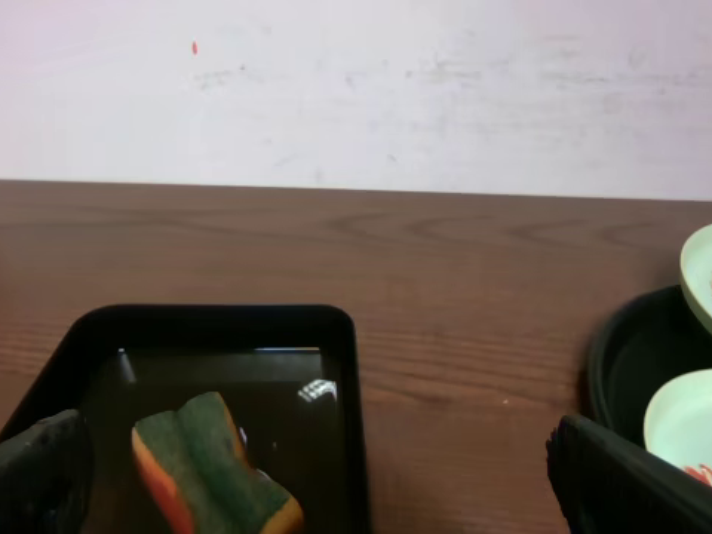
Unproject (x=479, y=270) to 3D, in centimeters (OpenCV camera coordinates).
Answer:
(11.5, 0.3, 46.2)

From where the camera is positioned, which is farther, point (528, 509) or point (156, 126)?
point (156, 126)

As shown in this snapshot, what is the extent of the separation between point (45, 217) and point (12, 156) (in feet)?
0.413

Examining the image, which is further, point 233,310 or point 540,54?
point 540,54

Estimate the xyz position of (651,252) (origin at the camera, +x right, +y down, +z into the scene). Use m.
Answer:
(0.296, -0.014, 0.501)

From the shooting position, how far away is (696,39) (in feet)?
1.688

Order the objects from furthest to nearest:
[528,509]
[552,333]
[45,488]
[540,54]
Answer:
[540,54] > [552,333] > [528,509] > [45,488]

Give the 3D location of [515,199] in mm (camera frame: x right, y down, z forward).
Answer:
(193, -82, 602)

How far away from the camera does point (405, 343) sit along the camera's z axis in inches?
14.47

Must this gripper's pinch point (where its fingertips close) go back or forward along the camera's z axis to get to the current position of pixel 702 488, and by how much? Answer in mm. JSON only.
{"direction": "back", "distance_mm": 27}

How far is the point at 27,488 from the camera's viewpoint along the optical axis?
7.3 cm

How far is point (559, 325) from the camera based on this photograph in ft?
1.298

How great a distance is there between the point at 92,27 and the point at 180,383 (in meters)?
0.414

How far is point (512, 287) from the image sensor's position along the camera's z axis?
1.441 ft

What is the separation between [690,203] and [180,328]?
0.610m

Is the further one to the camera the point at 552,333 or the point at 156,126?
the point at 156,126

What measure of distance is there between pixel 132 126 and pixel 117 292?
0.812 feet

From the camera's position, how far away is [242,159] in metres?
0.574

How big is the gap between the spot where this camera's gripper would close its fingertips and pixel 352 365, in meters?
0.225

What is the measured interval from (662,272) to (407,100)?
0.307m

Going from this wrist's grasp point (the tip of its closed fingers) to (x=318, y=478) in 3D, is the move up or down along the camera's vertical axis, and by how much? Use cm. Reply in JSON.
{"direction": "down", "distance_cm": 8.3}

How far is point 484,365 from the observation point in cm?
35.1

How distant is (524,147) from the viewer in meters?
0.573

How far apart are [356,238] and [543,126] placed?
0.253 meters

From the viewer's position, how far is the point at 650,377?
0.339m

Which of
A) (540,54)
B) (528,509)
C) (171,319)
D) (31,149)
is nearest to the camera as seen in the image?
(528,509)

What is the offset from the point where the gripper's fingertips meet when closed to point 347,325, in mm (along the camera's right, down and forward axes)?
(1, 5, 228)
